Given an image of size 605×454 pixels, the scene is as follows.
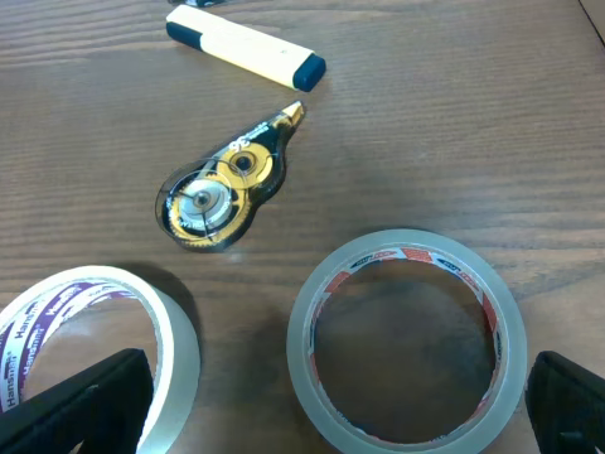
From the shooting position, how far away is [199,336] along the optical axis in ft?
0.619

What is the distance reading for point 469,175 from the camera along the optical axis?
0.651 ft

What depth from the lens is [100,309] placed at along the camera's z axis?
20.5cm

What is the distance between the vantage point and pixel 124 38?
0.301m

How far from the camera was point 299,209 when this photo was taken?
0.684 ft

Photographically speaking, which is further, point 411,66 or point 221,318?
point 411,66

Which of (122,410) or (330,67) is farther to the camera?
(330,67)

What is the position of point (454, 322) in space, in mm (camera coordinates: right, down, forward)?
(65, 40, 169)

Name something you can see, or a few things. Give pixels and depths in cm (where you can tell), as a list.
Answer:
- white printed roll (175,347): 16.6 cm
- clear tape roll (398,246)

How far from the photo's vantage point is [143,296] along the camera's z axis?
0.578 ft

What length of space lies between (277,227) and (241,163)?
0.039 m

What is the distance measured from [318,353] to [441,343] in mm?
52

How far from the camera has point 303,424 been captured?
0.163 metres

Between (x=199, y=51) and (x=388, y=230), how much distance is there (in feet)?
0.614

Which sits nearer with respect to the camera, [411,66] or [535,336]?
[535,336]

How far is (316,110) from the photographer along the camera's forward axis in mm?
236

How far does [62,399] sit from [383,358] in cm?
12.5

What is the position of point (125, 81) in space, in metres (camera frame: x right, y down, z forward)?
(-0.116, -0.096, 0.279)
